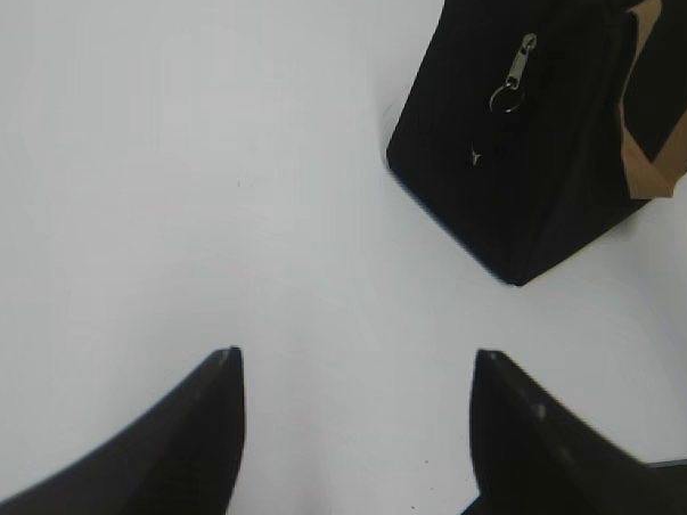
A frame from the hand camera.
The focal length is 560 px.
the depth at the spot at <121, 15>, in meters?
0.582 m
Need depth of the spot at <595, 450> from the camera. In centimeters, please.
8.0 cm
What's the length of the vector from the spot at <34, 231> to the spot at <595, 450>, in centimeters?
41.9 cm
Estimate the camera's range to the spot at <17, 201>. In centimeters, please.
42.2 cm
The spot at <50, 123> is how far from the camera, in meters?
0.474 m
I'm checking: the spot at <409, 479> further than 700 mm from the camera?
nope
